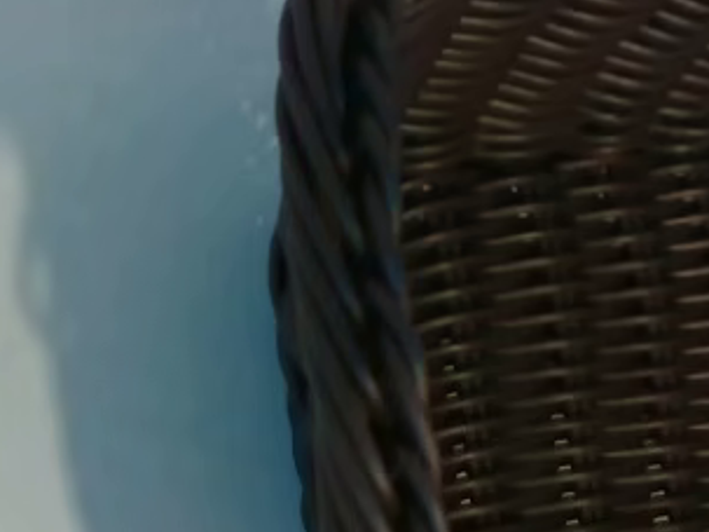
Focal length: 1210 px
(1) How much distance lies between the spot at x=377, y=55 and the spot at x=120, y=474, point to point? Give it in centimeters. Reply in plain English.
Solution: Straight-line distance, the spot at x=377, y=55 to the spot at x=120, y=474: 13.3 centimetres.
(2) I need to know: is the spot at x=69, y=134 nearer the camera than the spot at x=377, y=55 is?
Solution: No
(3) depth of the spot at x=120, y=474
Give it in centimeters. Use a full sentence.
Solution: The spot at x=120, y=474 appears at a camera distance of 27.9 centimetres.
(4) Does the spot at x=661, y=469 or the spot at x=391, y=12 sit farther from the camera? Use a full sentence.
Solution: Between the spot at x=661, y=469 and the spot at x=391, y=12, the greater distance from the camera belongs to the spot at x=661, y=469.
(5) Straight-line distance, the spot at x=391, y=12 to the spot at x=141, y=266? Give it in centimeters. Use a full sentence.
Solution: The Euclidean distance from the spot at x=391, y=12 to the spot at x=141, y=266 measures 11.4 centimetres.
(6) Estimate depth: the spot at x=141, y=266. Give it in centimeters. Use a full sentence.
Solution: The camera is separated from the spot at x=141, y=266 by 28.2 centimetres.
